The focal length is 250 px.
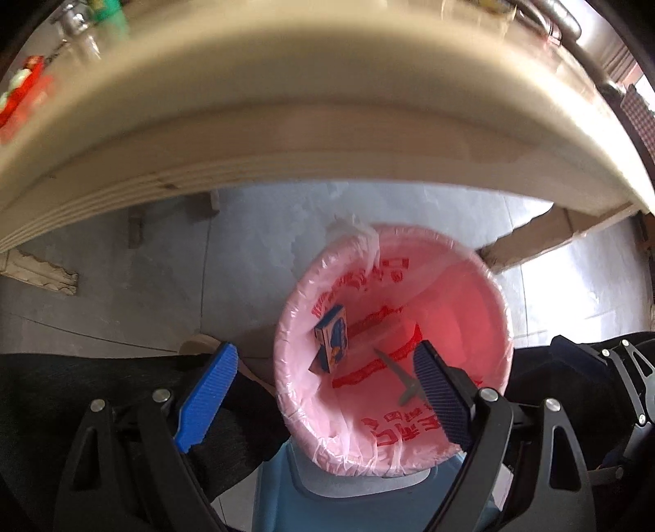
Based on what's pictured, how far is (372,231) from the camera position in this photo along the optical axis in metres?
0.230

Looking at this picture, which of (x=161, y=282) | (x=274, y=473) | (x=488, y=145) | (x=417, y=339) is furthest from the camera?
(x=161, y=282)

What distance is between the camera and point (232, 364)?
0.104 meters

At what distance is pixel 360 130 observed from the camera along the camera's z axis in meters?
0.102

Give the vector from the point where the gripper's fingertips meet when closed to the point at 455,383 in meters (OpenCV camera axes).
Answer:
(0.048, 0.004, -0.054)

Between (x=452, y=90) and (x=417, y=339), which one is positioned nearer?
(x=452, y=90)

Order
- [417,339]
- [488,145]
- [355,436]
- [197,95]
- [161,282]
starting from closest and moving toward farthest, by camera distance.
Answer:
1. [197,95]
2. [488,145]
3. [355,436]
4. [417,339]
5. [161,282]

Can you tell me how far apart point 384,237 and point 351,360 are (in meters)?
0.291

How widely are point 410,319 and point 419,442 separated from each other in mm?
233

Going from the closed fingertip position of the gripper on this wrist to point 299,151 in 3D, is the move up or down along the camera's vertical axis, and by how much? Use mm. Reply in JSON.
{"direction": "up", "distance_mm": 102}

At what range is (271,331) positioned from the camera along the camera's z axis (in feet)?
1.561

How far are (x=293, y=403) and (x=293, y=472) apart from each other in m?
0.225

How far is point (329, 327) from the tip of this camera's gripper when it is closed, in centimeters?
25.4

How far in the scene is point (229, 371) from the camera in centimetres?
10.0

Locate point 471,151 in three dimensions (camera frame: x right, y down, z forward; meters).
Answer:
(0.082, -0.070, 0.111)

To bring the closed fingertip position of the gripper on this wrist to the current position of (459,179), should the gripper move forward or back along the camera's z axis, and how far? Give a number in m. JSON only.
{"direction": "forward", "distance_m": 0.024}

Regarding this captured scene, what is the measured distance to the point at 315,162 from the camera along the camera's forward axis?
0.137 meters

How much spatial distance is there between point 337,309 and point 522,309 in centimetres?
51.9

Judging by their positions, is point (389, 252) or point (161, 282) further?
point (161, 282)

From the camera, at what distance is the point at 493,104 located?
2.67 inches

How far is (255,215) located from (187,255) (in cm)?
17.9

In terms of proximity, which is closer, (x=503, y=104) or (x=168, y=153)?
(x=503, y=104)

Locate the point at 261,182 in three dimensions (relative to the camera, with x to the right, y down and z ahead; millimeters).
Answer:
(-42, -62, 154)

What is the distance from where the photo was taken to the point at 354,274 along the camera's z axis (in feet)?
0.966

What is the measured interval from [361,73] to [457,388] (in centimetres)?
11.4

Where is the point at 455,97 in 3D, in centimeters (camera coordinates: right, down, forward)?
(5.1, -6.9, 6.9)

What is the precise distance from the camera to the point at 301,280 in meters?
0.222
